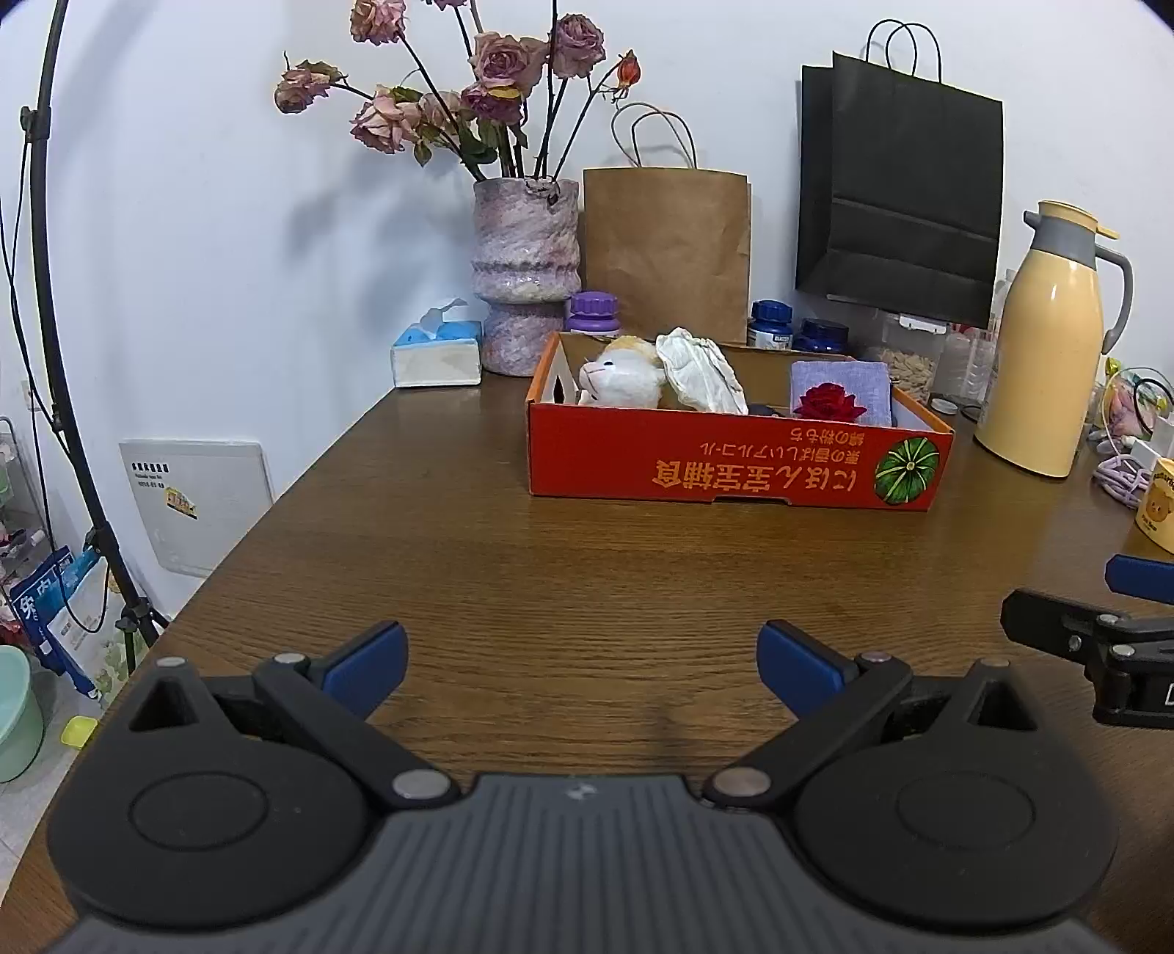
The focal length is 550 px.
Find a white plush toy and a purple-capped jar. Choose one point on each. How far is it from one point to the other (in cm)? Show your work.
White plush toy: at (625, 376), depth: about 38.7 cm
Purple-capped jar: at (588, 310), depth: about 59.3 cm
Difference in the image plane: about 12.2 cm
Depth difference = 59.3 - 38.7 = 20.6 cm
Total distance = sqrt(difference in the image plane^2 + depth difference^2) = sqrt(12.2^2 + 20.6^2) = 23.9 cm
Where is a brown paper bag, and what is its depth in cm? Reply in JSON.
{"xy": [666, 236], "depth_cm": 59.5}
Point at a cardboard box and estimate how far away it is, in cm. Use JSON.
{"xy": [585, 452], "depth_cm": 36.7}
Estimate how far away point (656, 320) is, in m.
0.639
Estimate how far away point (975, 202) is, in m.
0.484
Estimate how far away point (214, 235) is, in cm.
66.5
